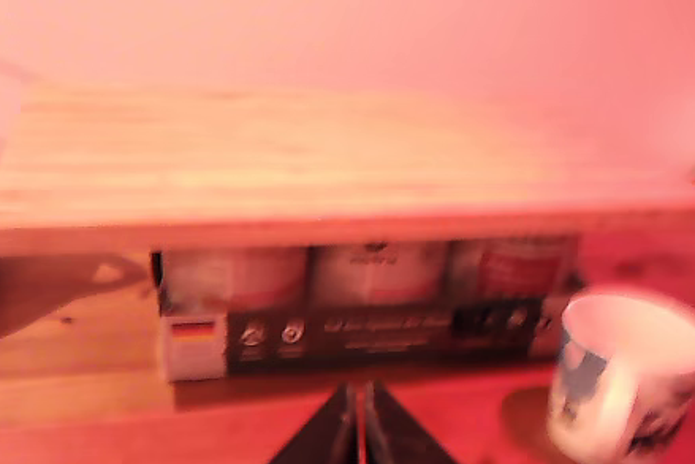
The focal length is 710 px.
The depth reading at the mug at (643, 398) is forty centimetres.
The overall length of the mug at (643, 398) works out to twelve centimetres.
